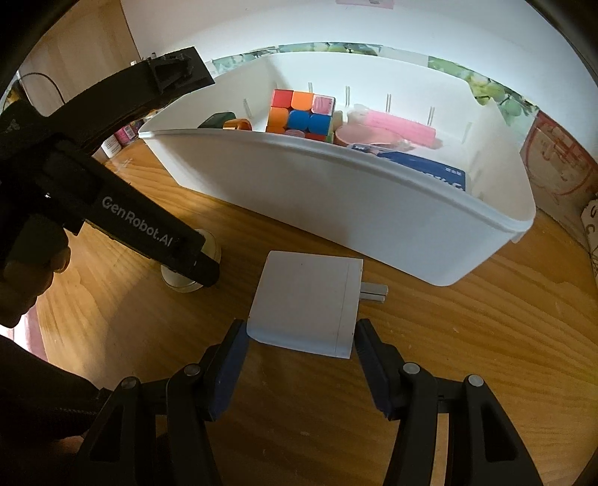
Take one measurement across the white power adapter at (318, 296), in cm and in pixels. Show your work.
Real span: about 5.2 cm
Edges: (307, 353), (327, 255)
Span in pixels = sqrt((327 - 307)^2 + (353 - 255)^2) = 100 px
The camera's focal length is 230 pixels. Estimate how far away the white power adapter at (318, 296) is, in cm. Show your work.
Distance = focal length * real span / span in pixels = 230 * 5.2 / 100 = 12.0 cm
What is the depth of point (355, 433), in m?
0.10
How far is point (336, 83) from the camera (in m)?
0.24
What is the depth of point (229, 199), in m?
0.19
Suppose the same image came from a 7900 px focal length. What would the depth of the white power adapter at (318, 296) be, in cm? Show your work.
Distance = focal length * real span / span in pixels = 7900 * 5.2 / 100 = 410.8 cm
